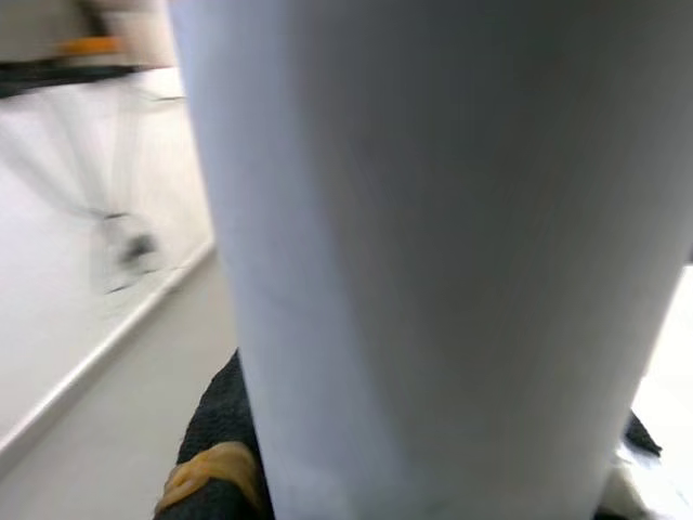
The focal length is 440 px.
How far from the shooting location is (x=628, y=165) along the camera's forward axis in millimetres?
42

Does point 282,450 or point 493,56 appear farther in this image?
point 282,450

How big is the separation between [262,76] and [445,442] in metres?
0.05

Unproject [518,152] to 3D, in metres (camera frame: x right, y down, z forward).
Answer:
(0.016, -0.010, 0.041)

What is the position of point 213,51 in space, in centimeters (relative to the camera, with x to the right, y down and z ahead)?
(-1.4, -2.1, 4.6)

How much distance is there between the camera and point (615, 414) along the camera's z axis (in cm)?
5.6

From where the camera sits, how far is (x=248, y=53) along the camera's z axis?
0.144ft

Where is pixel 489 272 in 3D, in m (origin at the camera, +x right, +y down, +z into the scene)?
(0.014, 0.002, 0.046)

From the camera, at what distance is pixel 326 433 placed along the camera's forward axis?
58mm

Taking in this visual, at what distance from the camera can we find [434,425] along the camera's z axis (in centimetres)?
5.4

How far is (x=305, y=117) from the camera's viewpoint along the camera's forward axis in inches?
1.74

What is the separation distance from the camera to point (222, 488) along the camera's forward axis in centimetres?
6.5

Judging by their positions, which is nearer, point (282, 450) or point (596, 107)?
point (596, 107)

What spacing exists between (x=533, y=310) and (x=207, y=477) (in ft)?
0.17

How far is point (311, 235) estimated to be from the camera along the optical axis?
0.160ft

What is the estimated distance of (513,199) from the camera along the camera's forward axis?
43 millimetres

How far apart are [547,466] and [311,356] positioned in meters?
0.03

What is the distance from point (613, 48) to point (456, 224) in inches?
0.79

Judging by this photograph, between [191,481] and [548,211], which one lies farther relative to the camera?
[191,481]
